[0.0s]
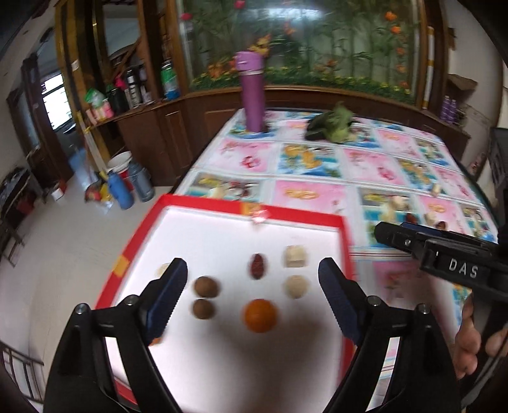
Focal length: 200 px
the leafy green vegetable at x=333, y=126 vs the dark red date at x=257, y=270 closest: the dark red date
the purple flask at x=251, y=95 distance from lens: 425 mm
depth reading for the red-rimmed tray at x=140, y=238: 224 mm
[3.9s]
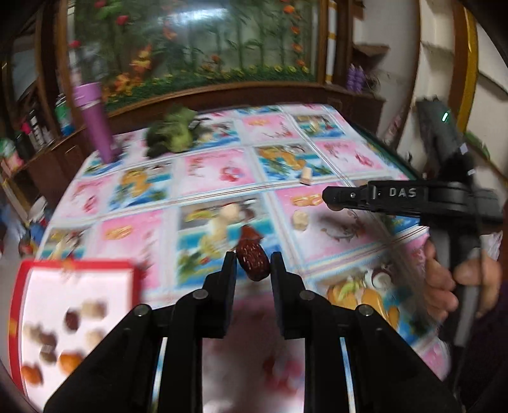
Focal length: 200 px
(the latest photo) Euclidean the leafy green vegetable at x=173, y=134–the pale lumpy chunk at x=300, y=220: 293 mm
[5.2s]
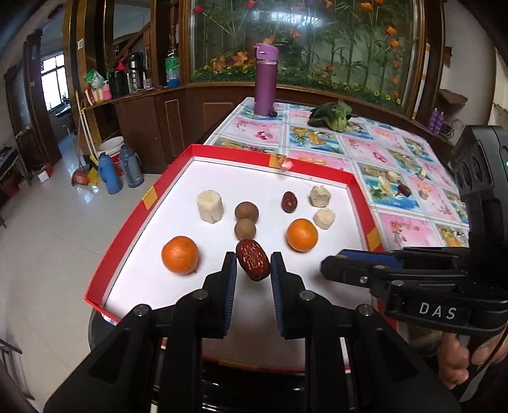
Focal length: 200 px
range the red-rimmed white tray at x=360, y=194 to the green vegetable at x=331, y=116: 313 mm
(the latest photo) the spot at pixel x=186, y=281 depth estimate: 158 mm
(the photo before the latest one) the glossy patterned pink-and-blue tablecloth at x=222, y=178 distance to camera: 316 mm
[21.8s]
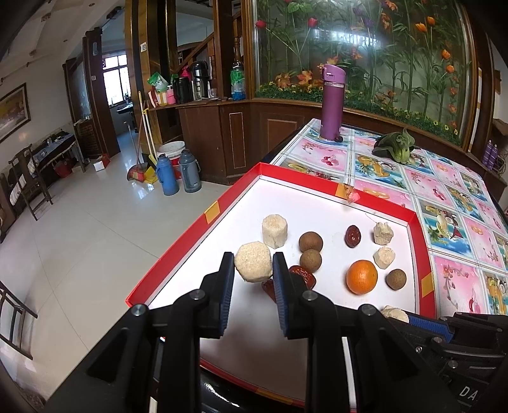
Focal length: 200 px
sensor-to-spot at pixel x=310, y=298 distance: 75 mm
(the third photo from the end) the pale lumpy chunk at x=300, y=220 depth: 238 mm
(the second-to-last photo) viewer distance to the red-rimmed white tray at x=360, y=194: 237 mm
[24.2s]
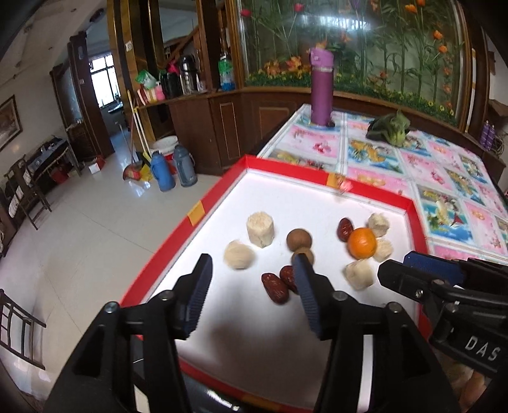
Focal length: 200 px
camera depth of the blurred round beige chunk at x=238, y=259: 172 mm
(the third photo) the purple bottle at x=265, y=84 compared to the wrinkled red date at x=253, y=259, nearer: the wrinkled red date
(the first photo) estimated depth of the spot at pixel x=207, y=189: 320 mm
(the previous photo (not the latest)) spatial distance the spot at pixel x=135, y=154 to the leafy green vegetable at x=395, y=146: 3102 mm
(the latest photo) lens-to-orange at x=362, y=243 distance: 163 mm
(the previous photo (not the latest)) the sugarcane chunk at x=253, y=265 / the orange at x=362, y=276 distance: 103 mm
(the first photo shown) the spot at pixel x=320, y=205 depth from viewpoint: 283 mm
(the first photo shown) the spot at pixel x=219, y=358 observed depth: 141 mm
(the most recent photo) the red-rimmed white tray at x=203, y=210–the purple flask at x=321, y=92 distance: 438 mm
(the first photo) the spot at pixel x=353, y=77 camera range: 973 mm
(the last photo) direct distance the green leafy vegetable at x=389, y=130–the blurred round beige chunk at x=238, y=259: 466 mm
